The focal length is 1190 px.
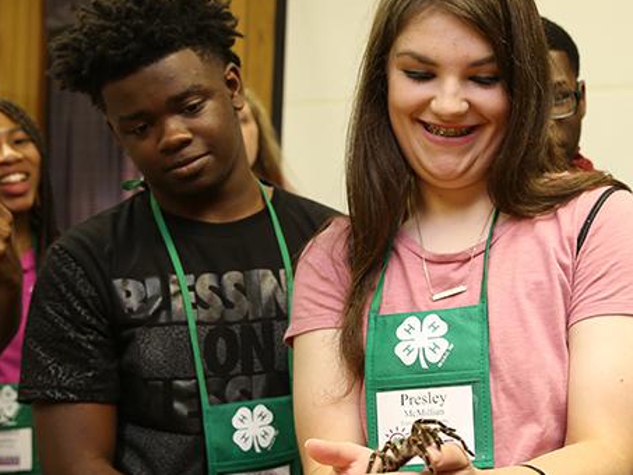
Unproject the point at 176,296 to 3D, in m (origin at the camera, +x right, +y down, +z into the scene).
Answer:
(-0.25, 0.11, 2.17)

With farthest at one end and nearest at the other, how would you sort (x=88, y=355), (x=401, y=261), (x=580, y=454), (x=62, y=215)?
(x=62, y=215) → (x=88, y=355) → (x=401, y=261) → (x=580, y=454)

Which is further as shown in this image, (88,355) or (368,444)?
(88,355)

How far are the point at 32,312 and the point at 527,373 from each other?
0.99m

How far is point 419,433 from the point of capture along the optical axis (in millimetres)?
1405

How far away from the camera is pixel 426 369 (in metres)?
1.67

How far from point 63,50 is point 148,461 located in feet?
2.59

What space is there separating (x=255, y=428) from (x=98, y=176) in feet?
15.4

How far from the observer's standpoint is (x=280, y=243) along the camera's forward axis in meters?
2.30

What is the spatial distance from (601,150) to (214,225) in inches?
112

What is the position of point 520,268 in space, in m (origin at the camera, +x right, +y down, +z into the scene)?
(0.29, 0.04, 1.68)

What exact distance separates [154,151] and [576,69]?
99 cm

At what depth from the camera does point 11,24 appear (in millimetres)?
7336

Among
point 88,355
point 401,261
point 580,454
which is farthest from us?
point 88,355

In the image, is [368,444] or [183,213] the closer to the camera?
[368,444]

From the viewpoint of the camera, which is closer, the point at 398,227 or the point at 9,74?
the point at 398,227

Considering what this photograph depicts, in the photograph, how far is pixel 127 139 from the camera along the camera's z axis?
2266mm

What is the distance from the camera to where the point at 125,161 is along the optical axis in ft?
21.6

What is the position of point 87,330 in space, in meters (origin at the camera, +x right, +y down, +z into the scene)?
(-0.40, 0.16, 2.15)

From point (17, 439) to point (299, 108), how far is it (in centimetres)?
298

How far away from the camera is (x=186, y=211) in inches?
90.1

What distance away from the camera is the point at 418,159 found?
5.84 ft

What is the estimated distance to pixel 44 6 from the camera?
23.3 ft
